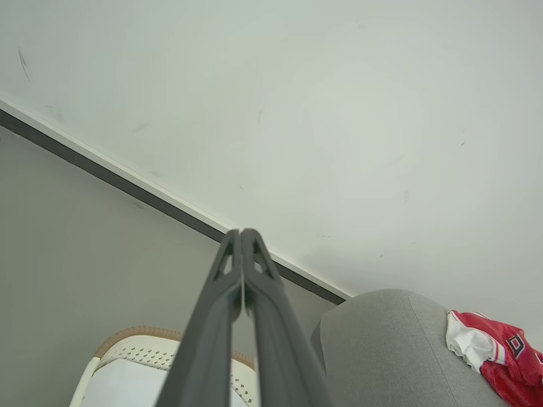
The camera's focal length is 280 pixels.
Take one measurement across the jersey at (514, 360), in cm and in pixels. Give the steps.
Real size ≈ 9.3 cm
Edge pixels: (491, 386), (529, 344)
Apparent size = √((529 − 491)² + (386 − 344)²) = 57 px
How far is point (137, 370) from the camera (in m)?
0.428
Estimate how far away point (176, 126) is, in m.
0.613
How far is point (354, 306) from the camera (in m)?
0.623
